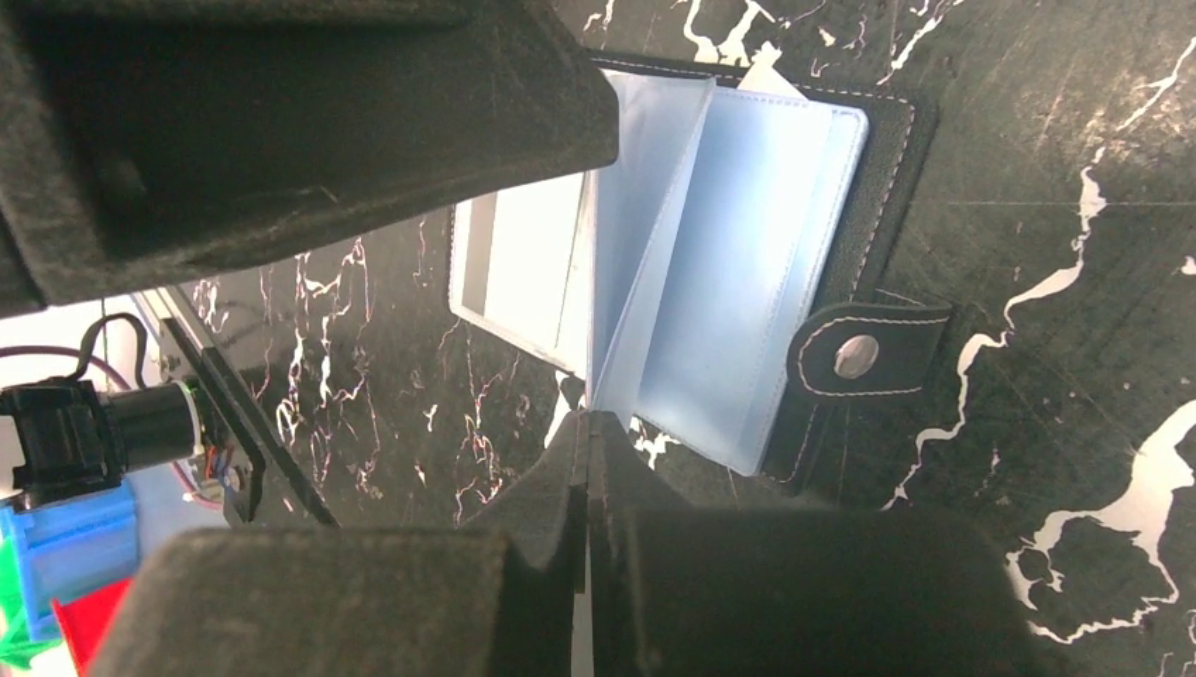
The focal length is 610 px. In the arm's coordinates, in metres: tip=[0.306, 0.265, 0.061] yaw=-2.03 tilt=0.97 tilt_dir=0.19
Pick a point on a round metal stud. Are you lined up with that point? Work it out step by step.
Round metal stud: at (858, 353)
Going straight down, the gripper lands at: (677, 394)
Gap right in the picture ≈ 0.058 m
Gap up in the picture ≈ 0.022 m
Picture right, in the arm's axes = (cos(yaw), sin(yaw)) = (cos(-2.03), sin(-2.03)) = (-0.443, -0.896)
Picture up, in the arm's axes = (-sin(yaw), cos(yaw)) = (0.896, -0.443)
Move = gap right × picture right + gap up × picture up = 0.058 × (-0.443, -0.896) + 0.022 × (0.896, -0.443) = (-0.006, -0.062) m
New position = tip + move = (0.306, 0.265) + (-0.006, -0.062) = (0.300, 0.203) m
Length of the move = √((-0.006)² + (-0.062)²) = 0.062 m
Lined up (within 0.02 m)? 0.062 ≥ 0.02, so no
